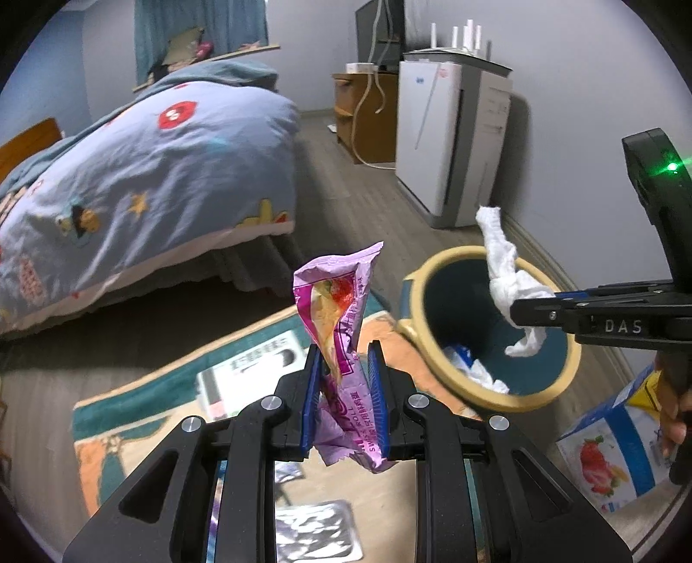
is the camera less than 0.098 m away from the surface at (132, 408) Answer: No
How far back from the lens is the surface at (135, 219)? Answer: 34.4 cm
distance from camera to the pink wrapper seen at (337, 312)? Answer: 11.4 cm
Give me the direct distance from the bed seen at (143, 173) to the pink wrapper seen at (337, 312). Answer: 43.7 cm
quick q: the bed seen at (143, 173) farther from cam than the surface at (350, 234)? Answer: No
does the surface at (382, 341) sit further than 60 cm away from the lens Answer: No
